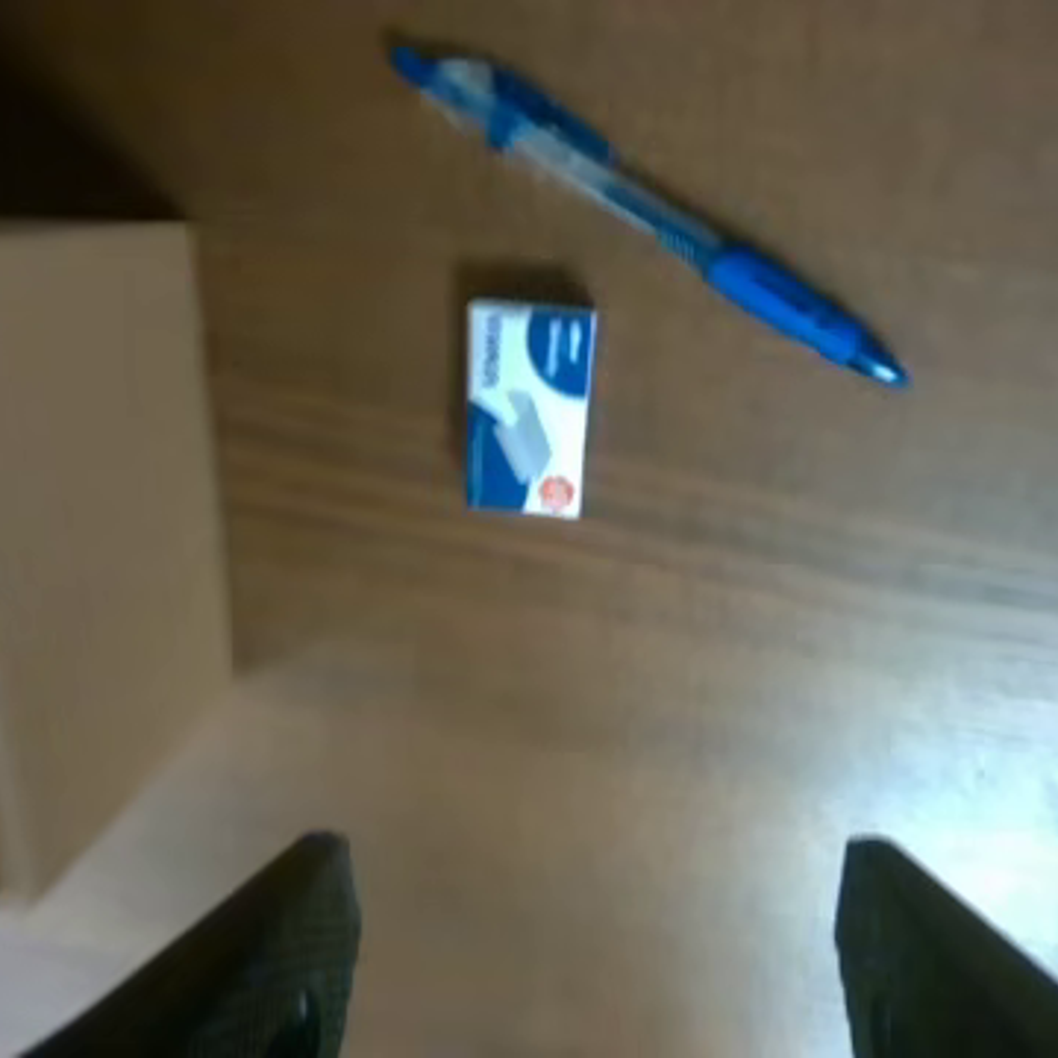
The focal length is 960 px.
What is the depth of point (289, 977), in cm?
7.6
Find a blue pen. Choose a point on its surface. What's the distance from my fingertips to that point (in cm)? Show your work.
Where the fingertips would meet: at (597, 876), depth ≈ 9.5 cm
Blue pen: at (486, 98), depth ≈ 22.1 cm
Forward = object depth - fingertip depth = 22.1 - 9.5 = 12.6 cm
Right of the fingertips ≈ -2.6 cm
Down from the fingertips ≈ -13.4 cm
Total distance = √(forward² + right² + down²) = √(12.6² + (-2.6)² + (-13.4)²) = 18.6 cm
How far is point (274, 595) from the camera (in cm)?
27.8
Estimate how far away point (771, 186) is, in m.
0.229
